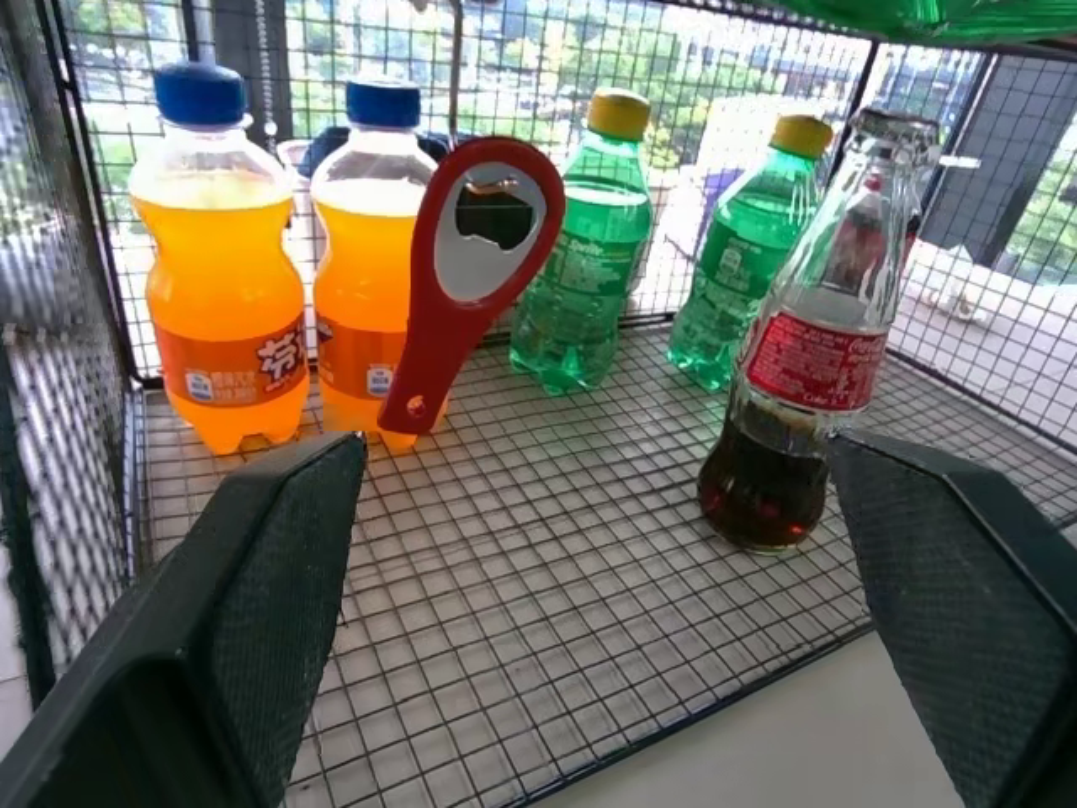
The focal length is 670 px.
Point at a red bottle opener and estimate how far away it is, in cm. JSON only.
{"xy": [465, 278], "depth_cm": 21.5}
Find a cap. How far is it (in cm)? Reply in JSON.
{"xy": [199, 93], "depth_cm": 22.7}
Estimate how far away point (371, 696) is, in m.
0.210
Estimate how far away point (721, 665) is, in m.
0.239
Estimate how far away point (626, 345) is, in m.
0.443
